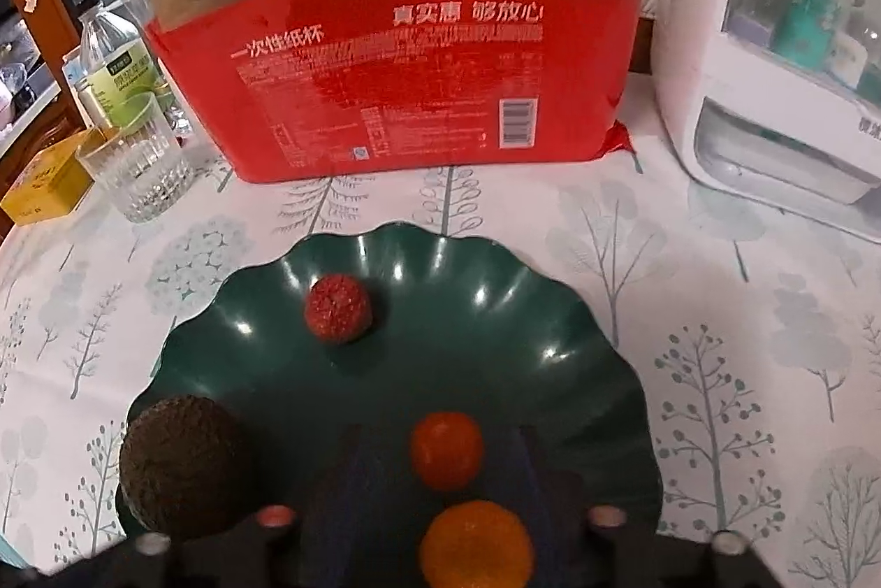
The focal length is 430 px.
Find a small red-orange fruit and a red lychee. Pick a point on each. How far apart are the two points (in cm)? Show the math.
Small red-orange fruit: at (446, 449), depth ≈ 14.9 cm
Red lychee: at (340, 308), depth ≈ 19.0 cm
Offset across the image ≈ 7.0 cm
Depth offset = 19.0 − 14.9 = 4.1 cm
Total distance = √(offset across the image² + depth offset²) = √(7.0² + 4.1²) = 8.1 cm
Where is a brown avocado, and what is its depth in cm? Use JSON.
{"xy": [185, 475], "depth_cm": 12.7}
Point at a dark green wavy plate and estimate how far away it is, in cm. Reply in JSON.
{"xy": [577, 373], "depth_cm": 17.3}
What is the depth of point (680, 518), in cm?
15.1
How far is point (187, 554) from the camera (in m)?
0.067
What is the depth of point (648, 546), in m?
0.065
